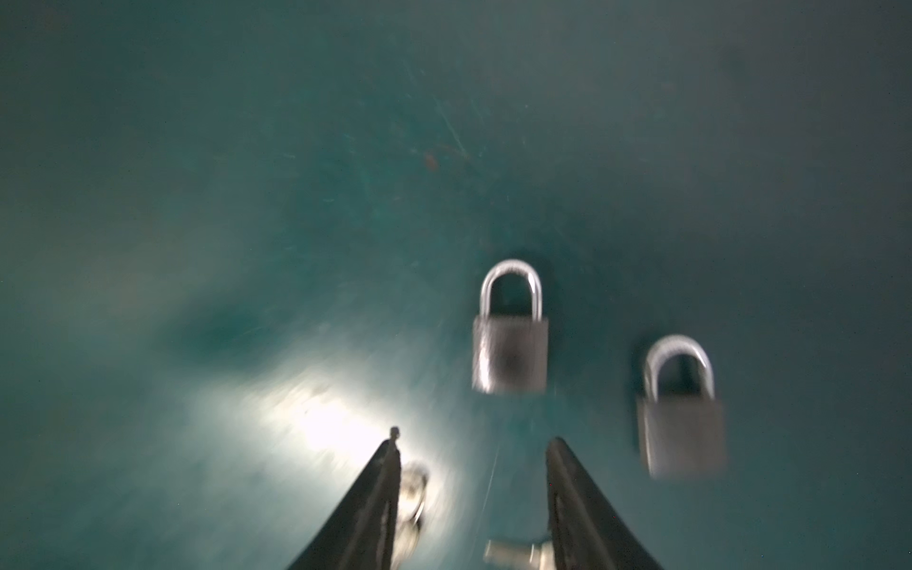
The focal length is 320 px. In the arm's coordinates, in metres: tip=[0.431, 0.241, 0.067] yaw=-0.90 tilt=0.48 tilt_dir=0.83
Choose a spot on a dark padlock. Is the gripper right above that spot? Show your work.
Dark padlock: at (509, 355)
Where the gripper would land: (478, 392)
Gap right in the picture ~ 0.014 m
Gap up in the picture ~ 0.019 m
Picture right, in the arm's axes = (cos(yaw), sin(yaw)) = (cos(-0.90), sin(-0.90)) = (0.622, -0.783)
Picture up, in the arm's axes = (-sin(yaw), cos(yaw)) = (0.783, 0.622)
Move = gap right * picture right + gap up * picture up = 0.014 * (0.622, -0.783) + 0.019 * (0.783, 0.622) = (0.024, 0.001) m
New position = tip + move = (0.431, 0.241) + (0.024, 0.001) = (0.455, 0.242) m
Length of the move = sqrt(0.024**2 + 0.001**2) = 0.024 m
Lined up (within 0.02 m)? 0.024 >= 0.02, so no
